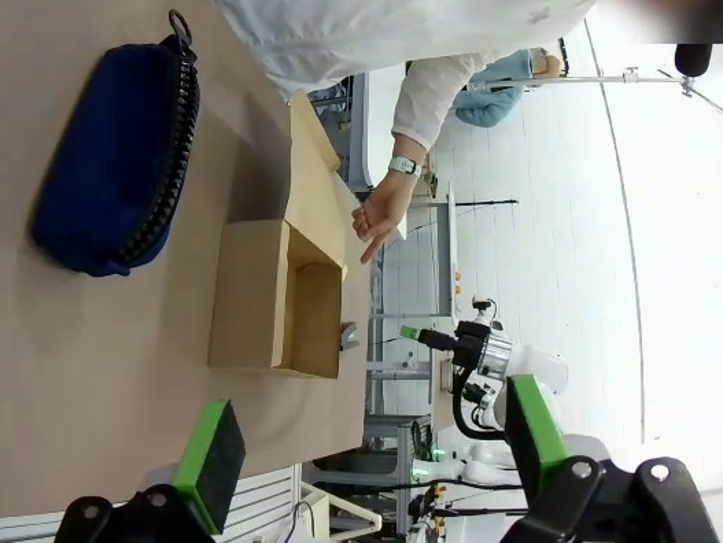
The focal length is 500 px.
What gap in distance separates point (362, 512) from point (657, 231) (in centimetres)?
381.4

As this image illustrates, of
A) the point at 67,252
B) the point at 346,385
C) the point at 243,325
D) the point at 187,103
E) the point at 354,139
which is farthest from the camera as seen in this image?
the point at 354,139

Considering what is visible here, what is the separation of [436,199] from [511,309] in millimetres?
1171

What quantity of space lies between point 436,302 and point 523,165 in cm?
156.7

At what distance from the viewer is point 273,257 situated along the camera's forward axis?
58.6cm

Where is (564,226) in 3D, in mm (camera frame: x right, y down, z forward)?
(1836, -396, 4241)

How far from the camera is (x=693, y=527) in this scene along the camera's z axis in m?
0.07

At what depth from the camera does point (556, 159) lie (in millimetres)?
4387

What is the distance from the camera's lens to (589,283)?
13.367ft

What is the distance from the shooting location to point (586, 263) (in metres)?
4.12

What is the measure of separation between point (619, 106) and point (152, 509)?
17.139ft

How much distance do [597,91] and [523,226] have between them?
1.67 metres

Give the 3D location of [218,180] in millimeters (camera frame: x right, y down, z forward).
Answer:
(-181, -115, 606)

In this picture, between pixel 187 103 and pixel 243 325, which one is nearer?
pixel 187 103

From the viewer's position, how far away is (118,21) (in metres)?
0.40

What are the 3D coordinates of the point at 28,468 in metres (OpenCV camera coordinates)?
(-0.257, 0.154, 0.303)

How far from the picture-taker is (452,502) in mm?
3003

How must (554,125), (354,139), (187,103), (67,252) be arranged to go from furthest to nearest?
1. (554,125)
2. (354,139)
3. (187,103)
4. (67,252)

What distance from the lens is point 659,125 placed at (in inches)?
162.28

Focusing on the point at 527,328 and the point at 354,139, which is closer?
the point at 354,139

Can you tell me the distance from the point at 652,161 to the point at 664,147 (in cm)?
21.1

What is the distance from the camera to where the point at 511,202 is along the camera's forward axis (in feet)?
14.54

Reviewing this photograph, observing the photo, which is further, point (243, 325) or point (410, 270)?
point (410, 270)
